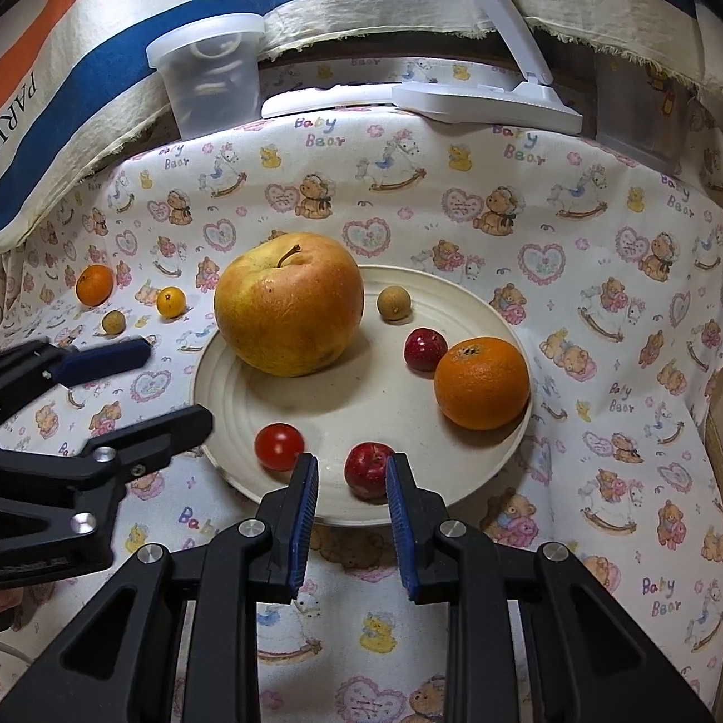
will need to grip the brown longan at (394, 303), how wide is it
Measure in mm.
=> 24 mm
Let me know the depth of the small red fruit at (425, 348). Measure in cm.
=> 19.4 cm
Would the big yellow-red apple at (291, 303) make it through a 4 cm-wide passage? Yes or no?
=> no
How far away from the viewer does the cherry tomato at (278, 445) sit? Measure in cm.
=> 15.1 cm
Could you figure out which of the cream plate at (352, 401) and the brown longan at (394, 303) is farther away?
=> the brown longan
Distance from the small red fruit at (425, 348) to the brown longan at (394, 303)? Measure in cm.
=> 4.8 cm
